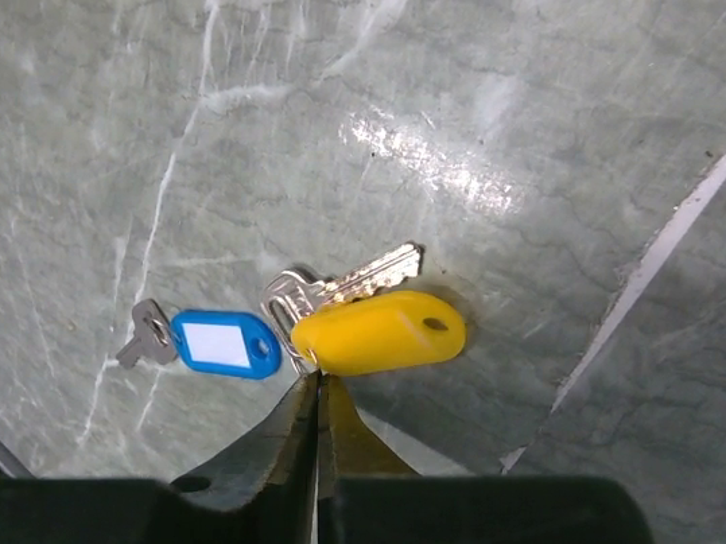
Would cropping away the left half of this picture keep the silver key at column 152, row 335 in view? no
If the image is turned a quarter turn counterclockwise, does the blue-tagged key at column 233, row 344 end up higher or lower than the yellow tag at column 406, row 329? lower
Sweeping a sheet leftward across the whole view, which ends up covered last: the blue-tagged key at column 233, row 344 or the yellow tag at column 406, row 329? the blue-tagged key
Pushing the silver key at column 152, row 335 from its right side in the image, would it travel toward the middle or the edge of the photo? the edge
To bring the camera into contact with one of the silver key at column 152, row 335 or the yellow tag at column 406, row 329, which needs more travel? the silver key
